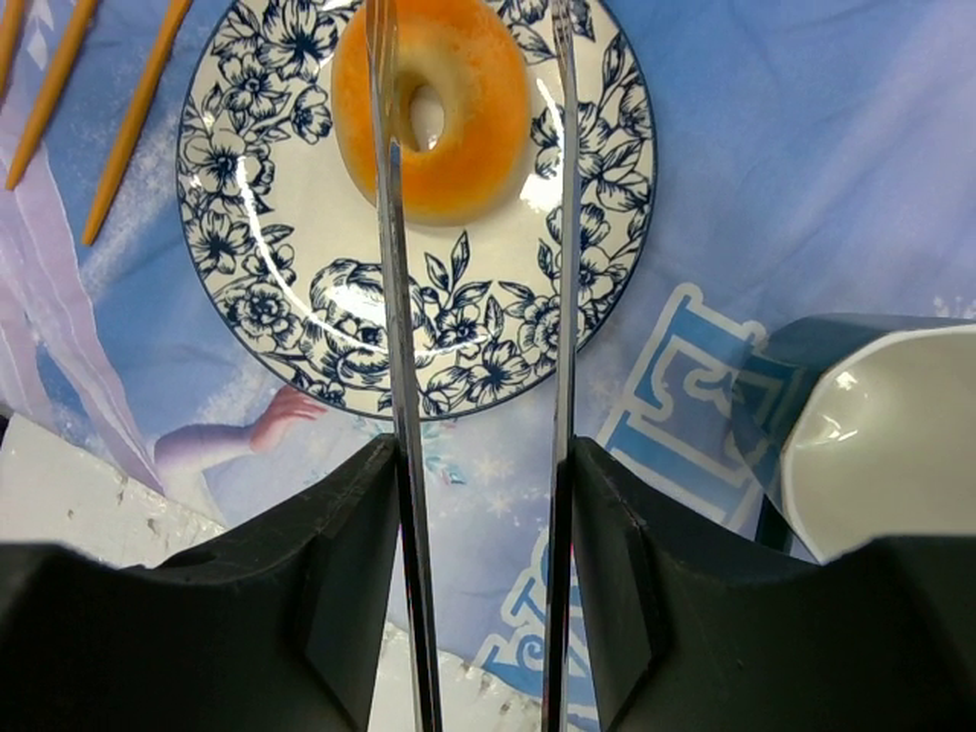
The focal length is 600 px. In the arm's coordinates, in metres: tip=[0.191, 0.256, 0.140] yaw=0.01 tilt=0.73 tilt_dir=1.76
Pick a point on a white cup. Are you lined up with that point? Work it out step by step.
White cup: pixel (892, 443)
Going straight down, the gripper lands at: (531, 375)
Error right in the picture ~ 0.154 m
Error up in the picture ~ -0.030 m
Picture right, in the arm's axes = (cos(yaw), sin(yaw)) = (cos(0.01), sin(0.01)) = (1.000, 0.010)
Picture up, in the arm's axes = (-sin(yaw), cos(yaw)) = (-0.010, 1.000)
Move = error right * picture right + error up * picture up = 0.154 * (1.000, 0.010) + (-0.030) * (-0.010, 1.000) = (0.154, -0.028) m
Goal = tip + move = (0.191, 0.256) + (0.154, -0.028) = (0.345, 0.228) m
Distance to move = sqrt(0.154**2 + (-0.028)**2) = 0.157 m
Lined up (within 0.02 m)? 0.157 >= 0.02, so no
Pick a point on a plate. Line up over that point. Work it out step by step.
Plate: pixel (307, 351)
Going straight down, the gripper lands at: (531, 375)
Error right in the picture ~ -0.108 m
Error up in the picture ~ 0.008 m
Picture right, in the arm's axes = (cos(yaw), sin(yaw)) = (cos(0.01), sin(0.01)) = (1.000, 0.010)
Picture up, in the arm's axes = (-sin(yaw), cos(yaw)) = (-0.010, 1.000)
Move = error right * picture right + error up * picture up = -0.108 * (1.000, 0.010) + 0.008 * (-0.010, 1.000) = (-0.108, 0.007) m
Goal = tip + move = (0.191, 0.256) + (-0.108, 0.007) = (0.083, 0.263) m
Distance to move = sqrt((-0.108)**2 + 0.007**2) = 0.108 m
Lined up before the move (within 0.02 m)? 0.108 >= 0.02, so no
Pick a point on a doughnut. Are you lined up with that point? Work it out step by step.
Doughnut: pixel (435, 107)
Going straight down, the gripper lands at: (531, 375)
Error right in the picture ~ -0.041 m
Error up in the picture ~ 0.115 m
Picture right, in the arm's axes = (cos(yaw), sin(yaw)) = (cos(0.01), sin(0.01)) = (1.000, 0.010)
Picture up, in the arm's axes = (-sin(yaw), cos(yaw)) = (-0.010, 1.000)
Move = error right * picture right + error up * picture up = -0.041 * (1.000, 0.010) + 0.115 * (-0.010, 1.000) = (-0.042, 0.115) m
Goal = tip + move = (0.191, 0.256) + (-0.042, 0.115) = (0.149, 0.371) m
Distance to move = sqrt((-0.042)**2 + 0.115**2) = 0.122 m
Lined up (within 0.02 m)? 0.122 >= 0.02, so no
